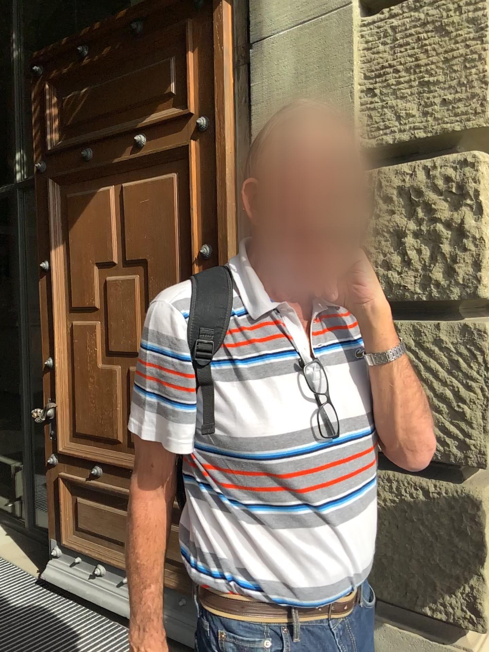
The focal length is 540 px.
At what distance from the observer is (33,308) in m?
3.51

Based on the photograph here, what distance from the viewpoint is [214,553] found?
866mm

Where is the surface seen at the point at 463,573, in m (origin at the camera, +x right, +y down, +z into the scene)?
(0.67, 0.77, 1.66)

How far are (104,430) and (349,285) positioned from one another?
2150 mm

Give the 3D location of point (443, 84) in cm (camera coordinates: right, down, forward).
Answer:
(61, -72, 166)

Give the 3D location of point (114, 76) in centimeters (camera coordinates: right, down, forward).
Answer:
(-61, -114, 256)

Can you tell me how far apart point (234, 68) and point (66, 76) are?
1.09 metres

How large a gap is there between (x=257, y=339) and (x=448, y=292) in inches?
38.6

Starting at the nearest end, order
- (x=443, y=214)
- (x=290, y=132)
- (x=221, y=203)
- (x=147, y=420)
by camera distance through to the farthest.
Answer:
(x=290, y=132), (x=147, y=420), (x=443, y=214), (x=221, y=203)

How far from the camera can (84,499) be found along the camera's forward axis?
2.83m

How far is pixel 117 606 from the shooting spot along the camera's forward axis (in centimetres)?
265

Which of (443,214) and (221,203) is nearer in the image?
(443,214)

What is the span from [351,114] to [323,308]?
3.71ft

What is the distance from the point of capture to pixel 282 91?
2012mm

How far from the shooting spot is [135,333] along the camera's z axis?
2549mm

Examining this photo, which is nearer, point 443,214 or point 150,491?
point 150,491

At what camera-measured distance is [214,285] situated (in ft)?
2.97

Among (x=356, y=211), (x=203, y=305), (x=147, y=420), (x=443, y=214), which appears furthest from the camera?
(x=356, y=211)

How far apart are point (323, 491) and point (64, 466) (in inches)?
94.7

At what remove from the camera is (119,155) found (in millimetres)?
2562

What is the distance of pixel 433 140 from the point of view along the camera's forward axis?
1.70 m

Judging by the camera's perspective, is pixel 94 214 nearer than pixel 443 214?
No

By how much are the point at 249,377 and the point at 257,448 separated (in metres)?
0.13
